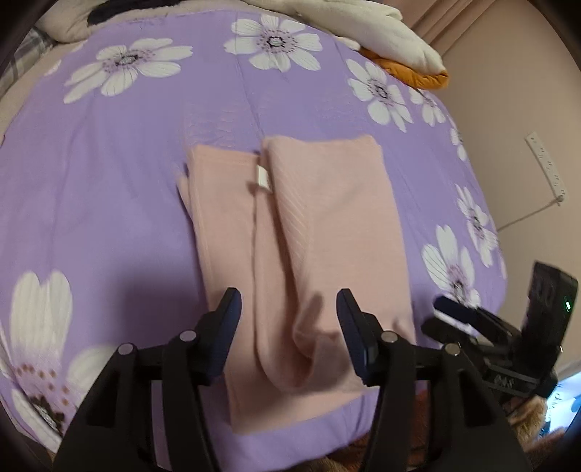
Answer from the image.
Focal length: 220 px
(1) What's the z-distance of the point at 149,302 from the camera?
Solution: 13.5 cm
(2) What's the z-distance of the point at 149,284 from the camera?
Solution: 14.0 cm
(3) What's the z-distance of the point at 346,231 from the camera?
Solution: 17.7 cm
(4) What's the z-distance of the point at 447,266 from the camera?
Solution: 31.6 cm
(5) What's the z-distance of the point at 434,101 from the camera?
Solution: 63.6 cm
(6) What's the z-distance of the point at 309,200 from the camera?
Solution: 16.9 cm
